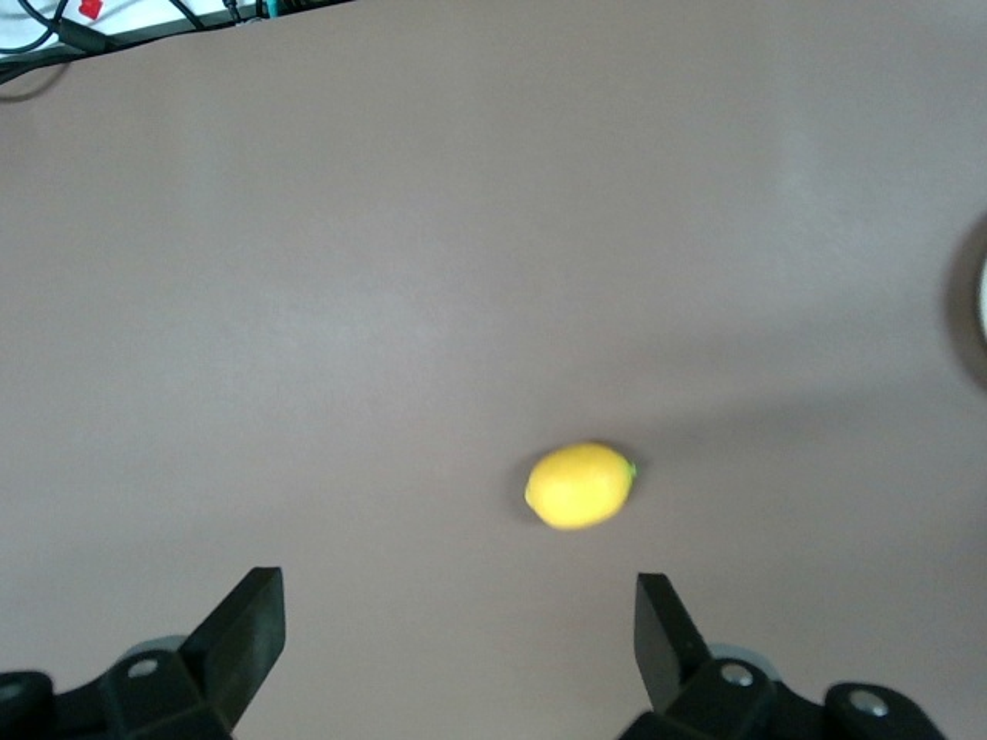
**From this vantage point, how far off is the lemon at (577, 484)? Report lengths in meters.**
0.480 m

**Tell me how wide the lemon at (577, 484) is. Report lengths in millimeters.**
81 mm

